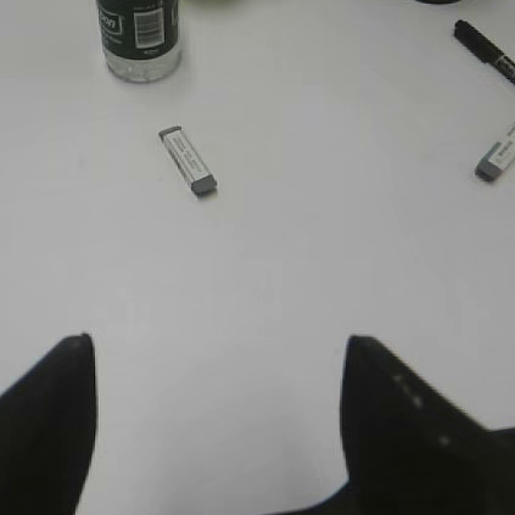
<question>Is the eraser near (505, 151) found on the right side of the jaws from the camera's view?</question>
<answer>Yes.</answer>
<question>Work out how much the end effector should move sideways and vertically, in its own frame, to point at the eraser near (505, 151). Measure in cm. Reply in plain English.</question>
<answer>Move the gripper 20.5 cm to the right and 3.5 cm down.</answer>
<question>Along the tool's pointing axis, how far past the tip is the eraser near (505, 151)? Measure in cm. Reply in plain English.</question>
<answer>The eraser near (505, 151): 30.9 cm.</answer>
